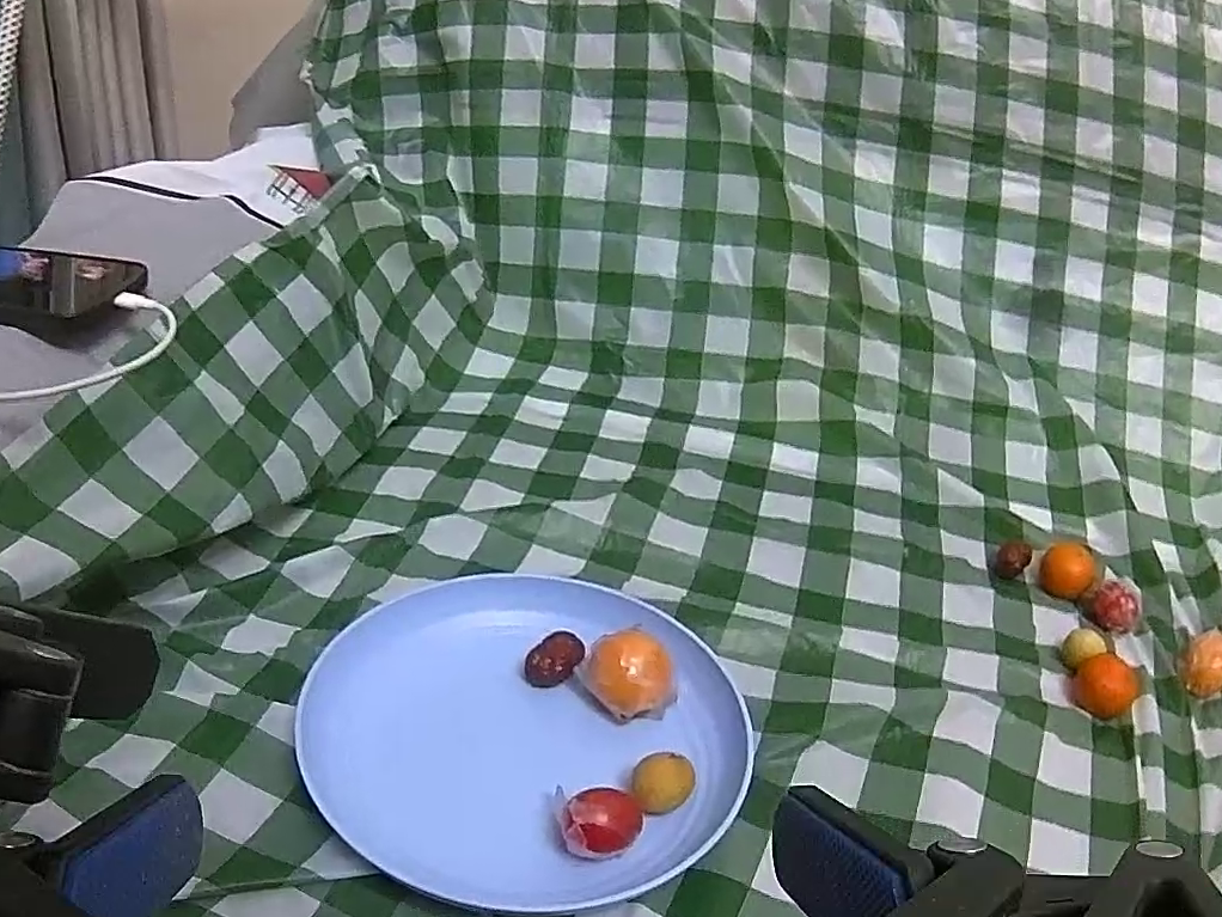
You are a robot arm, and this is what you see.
[INFO] the plate real width (inches): 7.8
[INFO] measured distance the wrapped orange @ (1208,662) to the dark date @ (1010,560) (inches): 5.8
